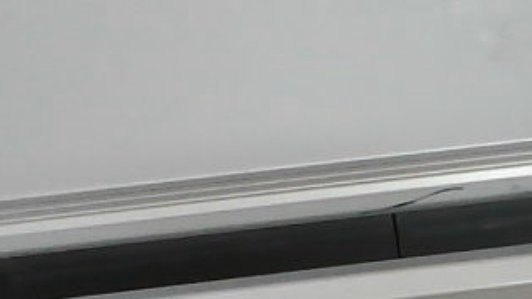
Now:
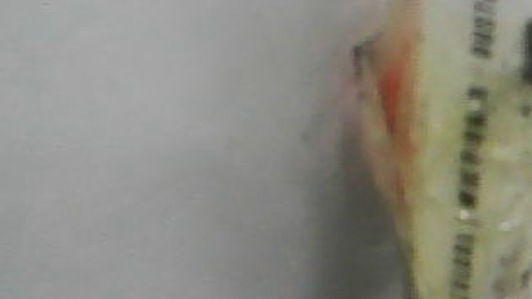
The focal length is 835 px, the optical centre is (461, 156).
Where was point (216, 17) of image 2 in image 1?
out of view
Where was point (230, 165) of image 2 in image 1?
out of view
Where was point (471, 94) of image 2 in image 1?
out of view
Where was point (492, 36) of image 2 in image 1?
out of view
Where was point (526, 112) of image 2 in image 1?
out of view
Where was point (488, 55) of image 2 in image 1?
out of view
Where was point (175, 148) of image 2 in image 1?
out of view
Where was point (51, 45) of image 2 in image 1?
out of view
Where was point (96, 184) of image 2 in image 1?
out of view
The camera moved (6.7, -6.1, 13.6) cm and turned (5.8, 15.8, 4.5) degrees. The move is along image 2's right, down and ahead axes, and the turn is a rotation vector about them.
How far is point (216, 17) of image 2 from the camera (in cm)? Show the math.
Match in image 1: out of view, so can't triangulate
Depth: about 9.4 cm
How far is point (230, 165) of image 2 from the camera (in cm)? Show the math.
Match in image 1: out of view, so can't triangulate
Depth: about 10.3 cm
